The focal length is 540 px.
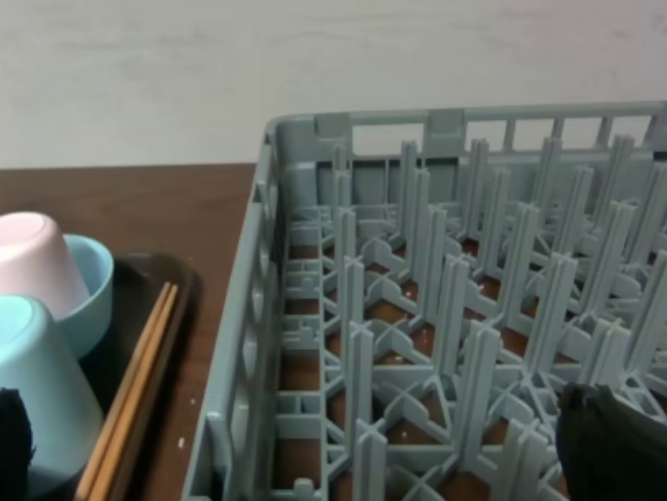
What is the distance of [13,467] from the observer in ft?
0.273

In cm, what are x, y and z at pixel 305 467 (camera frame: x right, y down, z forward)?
(-0.4, 2.8, 7.0)

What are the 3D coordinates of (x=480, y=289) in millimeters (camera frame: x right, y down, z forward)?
(104, 28, 395)

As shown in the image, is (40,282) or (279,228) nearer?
(40,282)

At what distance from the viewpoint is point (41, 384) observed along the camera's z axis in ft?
0.782

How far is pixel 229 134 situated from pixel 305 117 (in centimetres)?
18.0

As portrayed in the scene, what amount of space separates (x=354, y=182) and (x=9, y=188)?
1.277ft

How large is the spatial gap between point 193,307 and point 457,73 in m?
0.354

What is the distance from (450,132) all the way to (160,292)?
258 millimetres

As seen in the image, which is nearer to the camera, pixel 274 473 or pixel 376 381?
pixel 274 473

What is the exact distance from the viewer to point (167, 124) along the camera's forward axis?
57.5cm

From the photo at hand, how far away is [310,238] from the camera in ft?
1.491

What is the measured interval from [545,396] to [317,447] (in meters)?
0.131

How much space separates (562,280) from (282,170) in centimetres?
23.7

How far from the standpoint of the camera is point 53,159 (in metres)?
0.597

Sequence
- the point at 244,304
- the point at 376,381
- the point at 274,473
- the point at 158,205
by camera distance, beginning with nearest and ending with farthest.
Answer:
the point at 274,473 → the point at 244,304 → the point at 376,381 → the point at 158,205

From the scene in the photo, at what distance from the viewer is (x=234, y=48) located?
533mm

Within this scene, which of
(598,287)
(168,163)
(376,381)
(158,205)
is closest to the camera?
(376,381)

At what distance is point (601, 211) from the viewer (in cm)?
42.5

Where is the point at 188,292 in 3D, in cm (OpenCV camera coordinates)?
(-11.1, 3.2, 40.1)

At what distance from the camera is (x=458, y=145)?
1.423 ft

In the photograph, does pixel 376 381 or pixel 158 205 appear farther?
pixel 158 205

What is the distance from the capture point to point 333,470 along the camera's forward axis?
10.65 inches
